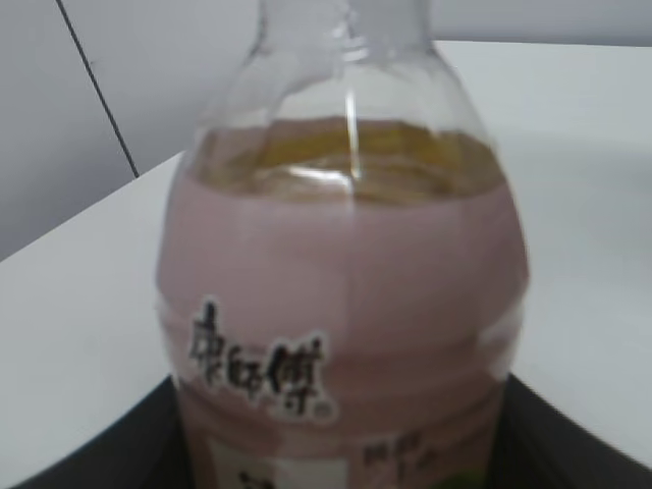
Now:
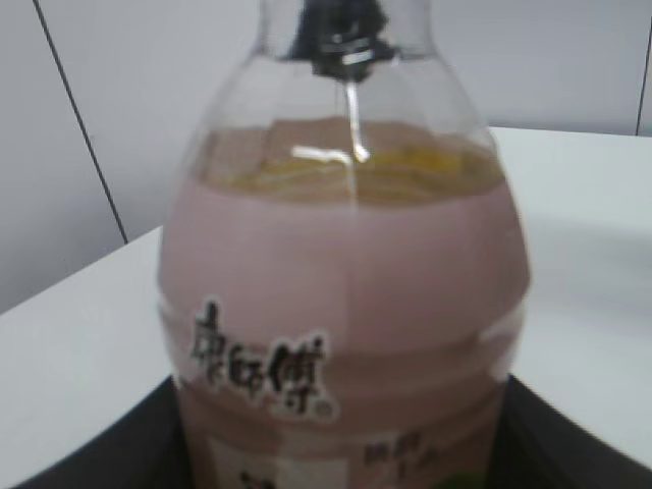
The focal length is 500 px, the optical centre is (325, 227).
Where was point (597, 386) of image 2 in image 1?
[634, 309]
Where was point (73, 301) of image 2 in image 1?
[83, 239]
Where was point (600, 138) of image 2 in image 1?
[633, 48]
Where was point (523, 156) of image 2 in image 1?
[549, 71]
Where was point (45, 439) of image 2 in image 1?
[64, 376]
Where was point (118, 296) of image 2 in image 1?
[128, 233]
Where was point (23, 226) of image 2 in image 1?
[26, 165]
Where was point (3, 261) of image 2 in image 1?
[9, 201]
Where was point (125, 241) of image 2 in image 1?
[132, 178]
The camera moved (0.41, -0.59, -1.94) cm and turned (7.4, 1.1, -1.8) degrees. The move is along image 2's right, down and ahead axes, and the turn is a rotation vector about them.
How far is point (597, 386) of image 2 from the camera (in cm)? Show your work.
In image 1: (634, 309)
Lens distortion: small
Corrected for the turn = (634, 309) rotated by (-7.4, -1.1, 1.8) degrees = (626, 386)
Parallax in x = 626 - 597 = 29 px
Pixels from centre = 626 - 325 = 301 px
Depth = (focal length * move right - pixels from centre * move ahead) / parallax = (500 * 0.41 - 301 * (-1.94)) / 29 = (205 - (-583.94)) / 29 = 788.94 / 29 = 27.2 cm
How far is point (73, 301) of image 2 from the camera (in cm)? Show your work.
In image 1: (83, 239)
Lens distortion: small
Corrected for the turn = (83, 239) rotated by (-7.4, -1.1, 1.8) degrees = (67, 297)
Parallax in x = 67 - 73 = -6 px, too small to triangulate
Depth: about 43.0 cm
